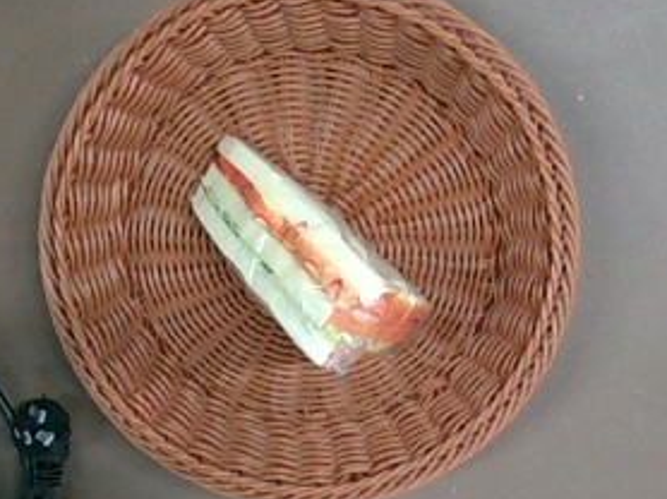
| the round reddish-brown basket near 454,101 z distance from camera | 531 millimetres |
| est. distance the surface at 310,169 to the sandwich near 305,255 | 93 millimetres |
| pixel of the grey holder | not found |
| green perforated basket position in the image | not found |
